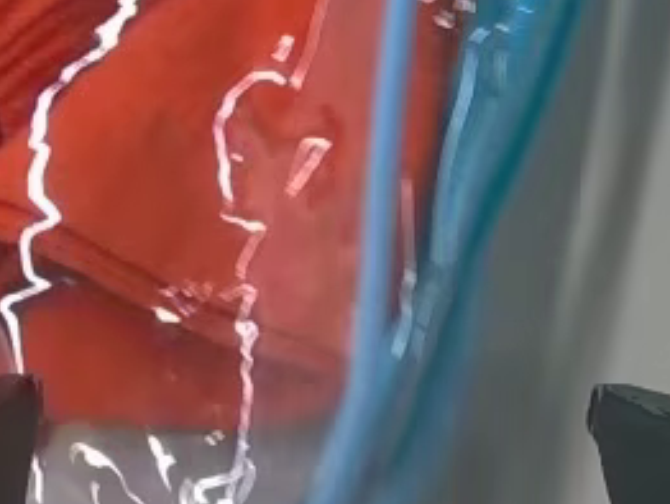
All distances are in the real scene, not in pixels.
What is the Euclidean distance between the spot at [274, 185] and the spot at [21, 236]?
In the real scene, the spot at [274, 185] and the spot at [21, 236] are separated by 3.7 cm, point to point.

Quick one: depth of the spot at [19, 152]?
The z-distance from the camera to the spot at [19, 152] is 14.2 cm.

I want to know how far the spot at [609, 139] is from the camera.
The range from the camera to the spot at [609, 139] is 15.1 cm.

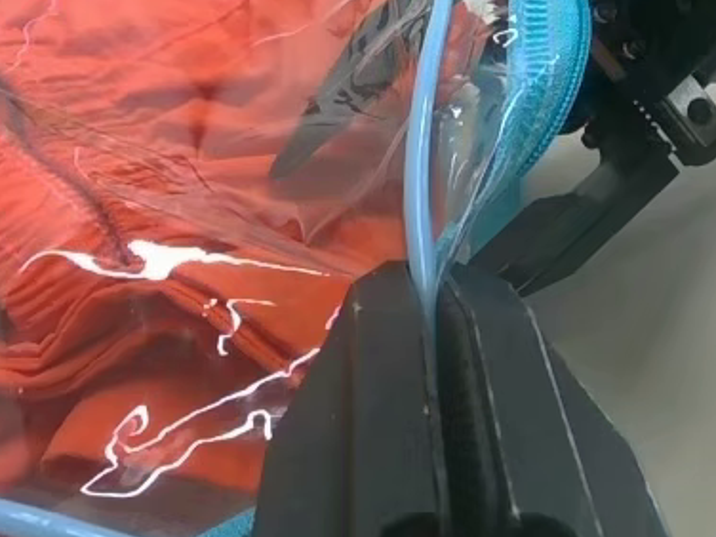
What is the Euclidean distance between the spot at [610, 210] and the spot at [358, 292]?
In the real scene, the spot at [610, 210] and the spot at [358, 292] are separated by 10.7 cm, point to point.

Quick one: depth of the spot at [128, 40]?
The z-distance from the camera to the spot at [128, 40] is 16.0 cm.

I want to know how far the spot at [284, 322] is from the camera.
The range from the camera to the spot at [284, 322] is 10.8 cm.

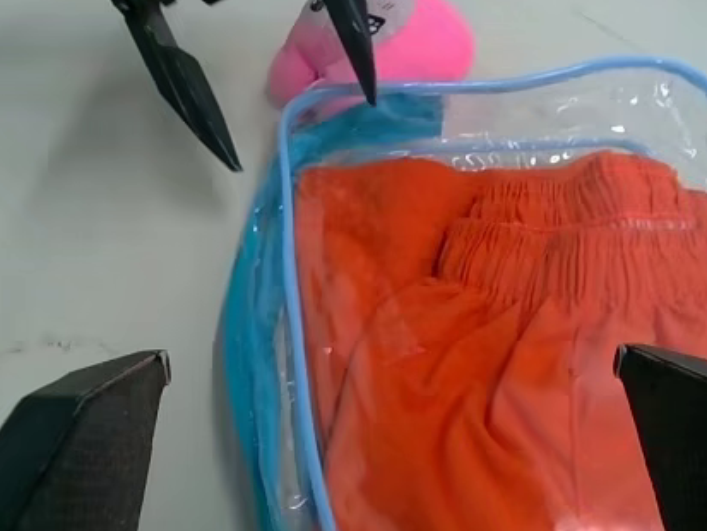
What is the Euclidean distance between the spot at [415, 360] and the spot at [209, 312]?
In the real scene, the spot at [415, 360] and the spot at [209, 312] are separated by 7.9 cm, point to point.

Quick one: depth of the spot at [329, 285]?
The z-distance from the camera to the spot at [329, 285] is 22.3 cm.

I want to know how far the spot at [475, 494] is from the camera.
The range from the camera to the spot at [475, 494] is 16.8 cm.

